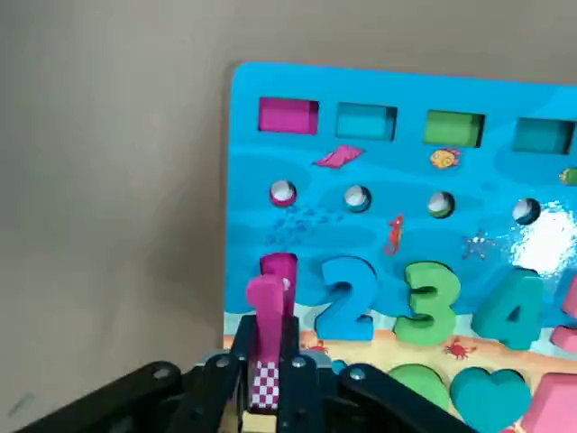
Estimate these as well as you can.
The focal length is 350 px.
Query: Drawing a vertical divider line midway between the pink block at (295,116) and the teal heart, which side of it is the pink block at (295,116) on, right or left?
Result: left
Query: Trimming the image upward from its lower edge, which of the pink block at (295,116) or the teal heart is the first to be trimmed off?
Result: the teal heart
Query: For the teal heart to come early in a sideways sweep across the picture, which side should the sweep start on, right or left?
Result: right
